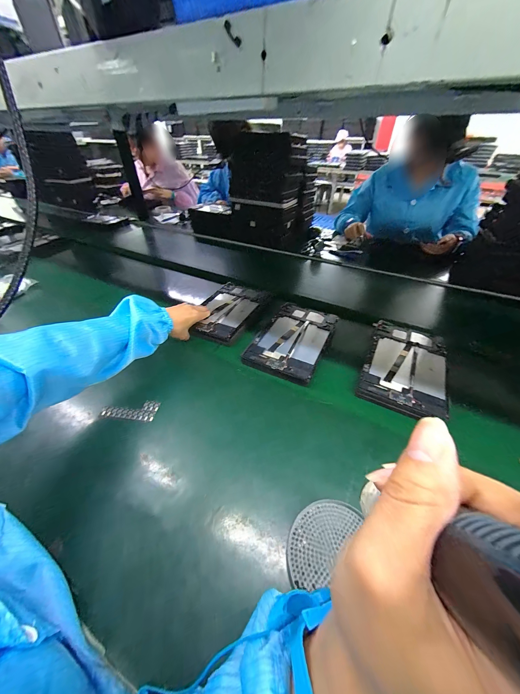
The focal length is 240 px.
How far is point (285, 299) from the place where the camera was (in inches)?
25.95

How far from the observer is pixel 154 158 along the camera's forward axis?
1.371 meters

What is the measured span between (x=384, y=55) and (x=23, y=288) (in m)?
0.933

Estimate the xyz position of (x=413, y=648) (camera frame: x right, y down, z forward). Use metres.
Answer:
(0.049, 0.096, 0.078)

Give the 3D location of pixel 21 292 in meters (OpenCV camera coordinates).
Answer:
(-0.688, -0.158, 0.700)

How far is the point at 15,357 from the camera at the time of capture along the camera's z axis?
284mm

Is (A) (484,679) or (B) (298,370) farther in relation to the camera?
(B) (298,370)

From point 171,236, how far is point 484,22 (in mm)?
1157

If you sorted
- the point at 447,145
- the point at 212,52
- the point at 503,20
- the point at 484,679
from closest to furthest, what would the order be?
the point at 484,679
the point at 503,20
the point at 212,52
the point at 447,145

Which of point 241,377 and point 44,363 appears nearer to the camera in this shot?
point 44,363

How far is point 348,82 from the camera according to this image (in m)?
0.192

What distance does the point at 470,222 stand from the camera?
2.944 ft

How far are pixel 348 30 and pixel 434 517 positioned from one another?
11.71 inches

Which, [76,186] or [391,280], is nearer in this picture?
[391,280]

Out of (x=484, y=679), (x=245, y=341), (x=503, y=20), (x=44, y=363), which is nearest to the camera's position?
(x=484, y=679)

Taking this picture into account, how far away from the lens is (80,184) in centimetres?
134.2

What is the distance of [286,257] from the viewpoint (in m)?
0.950

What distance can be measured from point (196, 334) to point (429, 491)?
1.753 ft

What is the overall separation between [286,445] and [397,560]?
0.352 meters

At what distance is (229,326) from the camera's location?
0.581 metres

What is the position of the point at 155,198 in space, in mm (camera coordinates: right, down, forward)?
(-645, -914, 1498)

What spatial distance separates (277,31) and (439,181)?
1.020 meters

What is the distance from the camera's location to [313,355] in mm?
505
